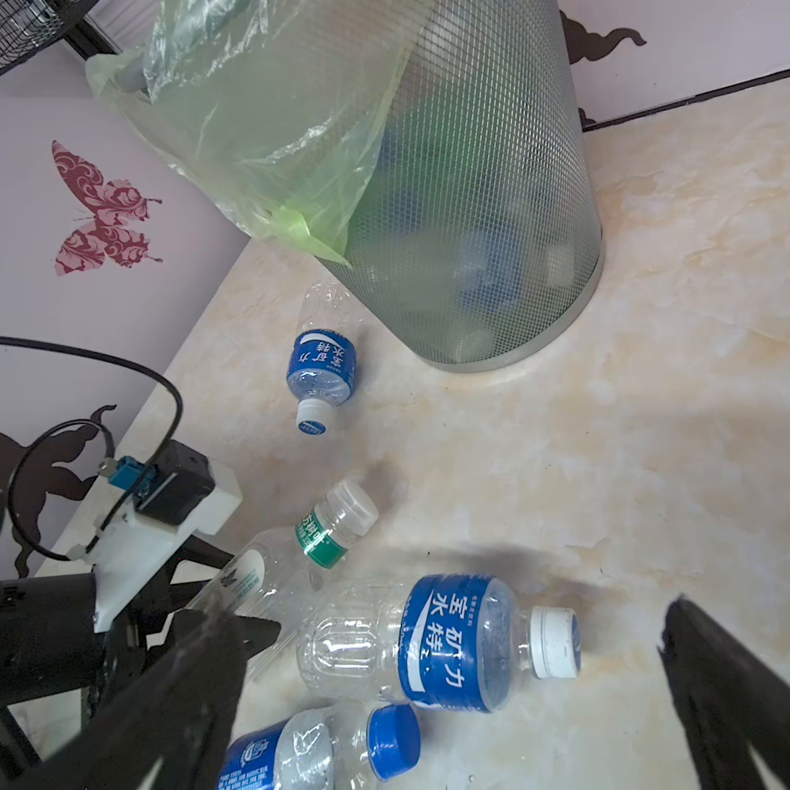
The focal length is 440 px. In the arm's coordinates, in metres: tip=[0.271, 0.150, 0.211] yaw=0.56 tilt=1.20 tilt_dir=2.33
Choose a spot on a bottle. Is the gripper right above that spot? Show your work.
Bottle: pixel (438, 643)
Where the gripper would land: (621, 705)
Offset right in the picture ≈ -0.075 m
Offset up in the picture ≈ 0.023 m
Picture right, in the arm's axes = (cos(yaw), sin(yaw)) = (cos(0.56), sin(0.56)) = (0.847, 0.531)
Picture up, in the arm's axes = (-sin(yaw), cos(yaw)) = (-0.531, 0.847)
Move = offset right × picture right + offset up × picture up = -0.075 × (0.847, 0.531) + 0.023 × (-0.531, 0.847) = (-0.076, -0.020) m
New position = tip + move = (0.271, 0.150) + (-0.076, -0.020) = (0.195, 0.130) m
Distance to move = √((-0.076)² + (-0.020)²) = 0.079 m
Lined up (within 0.02 m)? 0.079 ≥ 0.02, so no
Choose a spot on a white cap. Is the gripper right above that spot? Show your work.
White cap: pixel (556, 634)
Where the gripper would land: (621, 705)
Offset right in the picture ≈ -0.018 m
Offset up in the picture ≈ 0.026 m
Picture right, in the arm's axes = (cos(yaw), sin(yaw)) = (cos(0.56), sin(0.56)) = (0.847, 0.531)
Picture up, in the arm's axes = (-sin(yaw), cos(yaw)) = (-0.531, 0.847)
Move = offset right × picture right + offset up × picture up = -0.018 × (0.847, 0.531) + 0.026 × (-0.531, 0.847) = (-0.029, 0.012) m
New position = tip + move = (0.271, 0.150) + (-0.029, 0.012) = (0.242, 0.162) m
Distance to move = √((-0.029)² + 0.012²) = 0.031 m
Lined up (within 0.02 m)? 0.031 ≥ 0.02, so no
